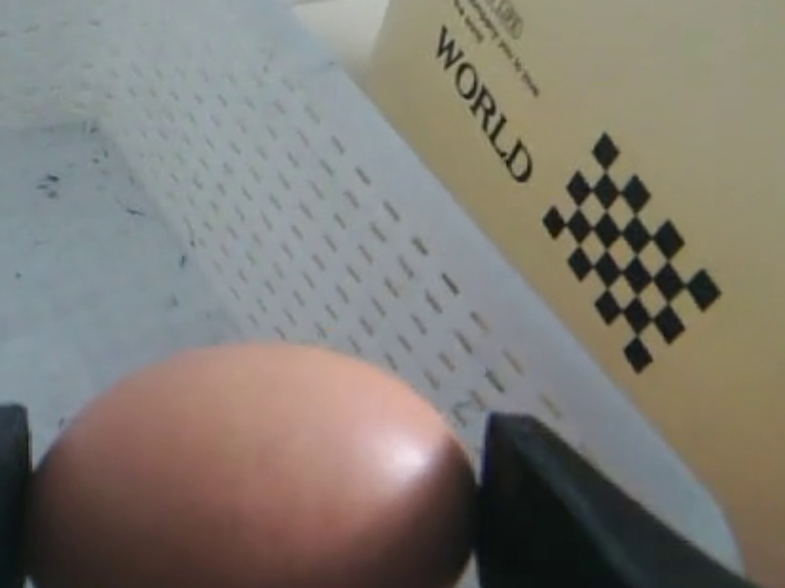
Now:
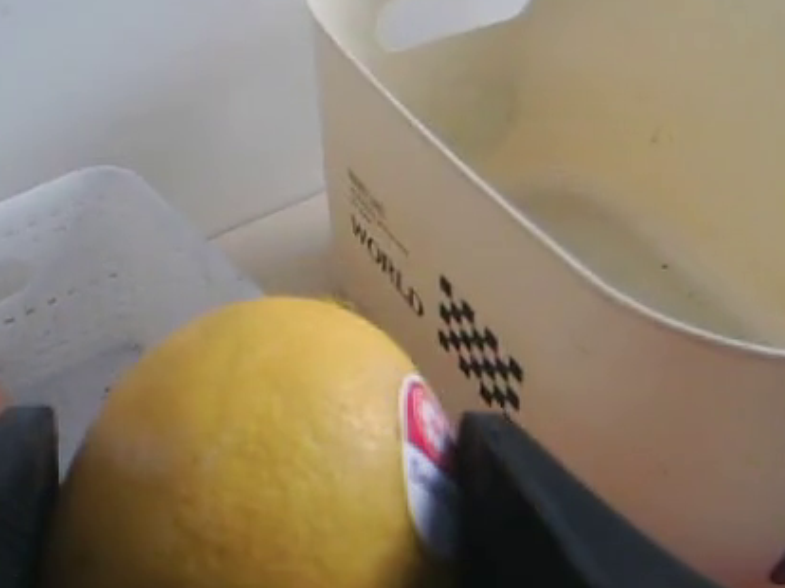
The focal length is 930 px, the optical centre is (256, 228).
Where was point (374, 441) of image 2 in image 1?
moved
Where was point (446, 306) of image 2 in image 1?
[589, 178]
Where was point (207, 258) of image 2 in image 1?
[277, 26]
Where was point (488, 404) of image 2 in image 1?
[604, 321]
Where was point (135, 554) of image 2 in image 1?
moved
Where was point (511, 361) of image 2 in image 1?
[699, 276]
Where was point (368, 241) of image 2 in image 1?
[461, 67]
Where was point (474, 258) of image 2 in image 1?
[709, 121]
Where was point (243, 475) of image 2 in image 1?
moved
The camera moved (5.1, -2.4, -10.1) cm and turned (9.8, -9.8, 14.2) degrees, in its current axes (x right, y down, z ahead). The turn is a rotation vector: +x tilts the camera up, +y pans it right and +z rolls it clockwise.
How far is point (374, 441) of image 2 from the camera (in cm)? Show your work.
Match in image 1: it moved, so can't triangulate
Depth by eye ≈ 10.2 cm
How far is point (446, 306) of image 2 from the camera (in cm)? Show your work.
Match in image 1: (589, 178)
Lens distortion: small
Without the rotation = (589, 178) rotated by (-9.8, 9.8, -14.2) degrees = (775, 231)
Shift in x = 775 - 446 = 329 px
Pixels from centre = 775 - 256 = 519 px
Depth = (focal length × move right - pixels from centre × move ahead) / shift = (930 × 5.1 - 519 × (-10.1)) / 329 = (4743 - (-5241.9)) / 329 = 9984.9 / 329 = 30.3 cm
